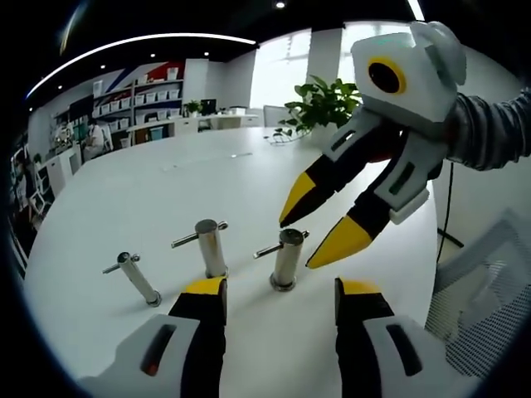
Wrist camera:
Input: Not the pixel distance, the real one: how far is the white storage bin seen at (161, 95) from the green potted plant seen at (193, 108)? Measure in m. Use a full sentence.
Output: Measured in 3D, the distance from the white storage bin seen at (161, 95) to the green potted plant seen at (193, 108) is 2.092 meters.
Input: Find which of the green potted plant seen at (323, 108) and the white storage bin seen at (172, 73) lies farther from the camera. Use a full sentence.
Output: Between the green potted plant seen at (323, 108) and the white storage bin seen at (172, 73), the one lying at greater depth is the white storage bin.
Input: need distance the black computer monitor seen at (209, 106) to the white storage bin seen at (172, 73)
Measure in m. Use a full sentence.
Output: The segment joining the black computer monitor seen at (209, 106) and the white storage bin seen at (172, 73) has a length of 2.227 meters.
